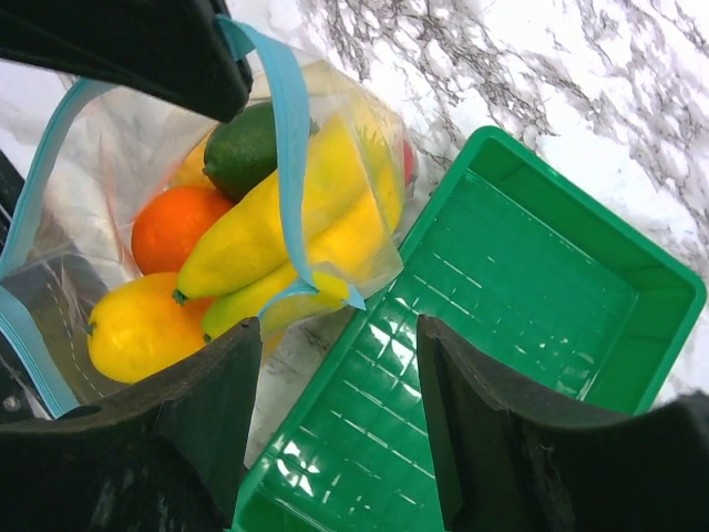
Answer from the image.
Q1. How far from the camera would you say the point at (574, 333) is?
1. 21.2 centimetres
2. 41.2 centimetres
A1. 2.

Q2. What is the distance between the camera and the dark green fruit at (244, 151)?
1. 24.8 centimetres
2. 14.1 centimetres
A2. 1.

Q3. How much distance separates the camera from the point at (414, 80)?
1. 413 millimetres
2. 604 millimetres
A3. 1.

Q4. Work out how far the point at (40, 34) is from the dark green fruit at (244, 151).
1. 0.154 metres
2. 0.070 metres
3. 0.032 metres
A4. 1.

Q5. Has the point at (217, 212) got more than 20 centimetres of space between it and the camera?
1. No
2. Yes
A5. 2.

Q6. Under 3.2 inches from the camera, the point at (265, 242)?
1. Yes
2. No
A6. 2.

